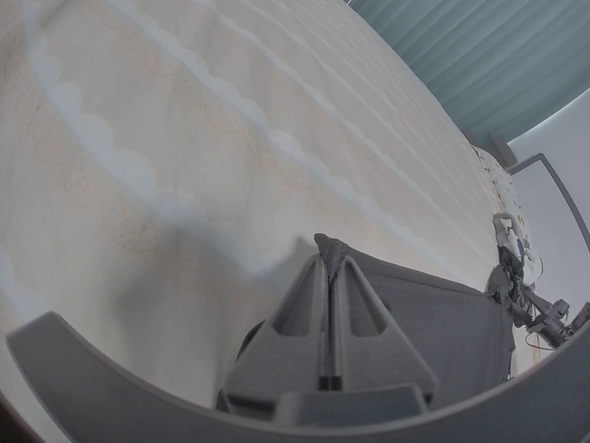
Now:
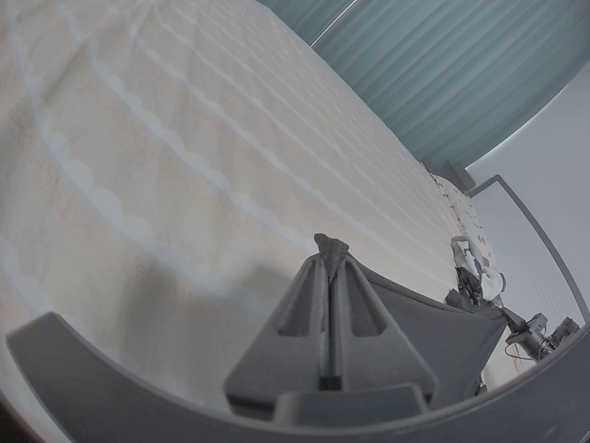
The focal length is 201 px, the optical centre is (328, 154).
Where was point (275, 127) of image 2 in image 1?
[319, 66]
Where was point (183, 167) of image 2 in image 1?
[204, 93]
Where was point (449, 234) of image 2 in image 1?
[491, 210]
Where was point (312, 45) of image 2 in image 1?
[348, 2]
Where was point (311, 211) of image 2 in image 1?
[365, 163]
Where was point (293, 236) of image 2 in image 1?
[347, 191]
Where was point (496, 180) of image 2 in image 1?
[539, 159]
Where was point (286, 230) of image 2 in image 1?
[338, 182]
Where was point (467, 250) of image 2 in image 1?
[510, 229]
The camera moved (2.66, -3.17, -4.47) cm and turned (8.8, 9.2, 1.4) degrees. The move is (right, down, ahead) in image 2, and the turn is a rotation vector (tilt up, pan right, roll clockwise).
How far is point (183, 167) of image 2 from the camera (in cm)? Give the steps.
In image 1: (204, 93)
Lens distortion: too large to triangulate
Depth ≈ 14.9 cm
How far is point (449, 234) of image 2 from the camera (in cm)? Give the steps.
In image 1: (491, 210)
Lens distortion: too large to triangulate
Depth ≈ 73.9 cm
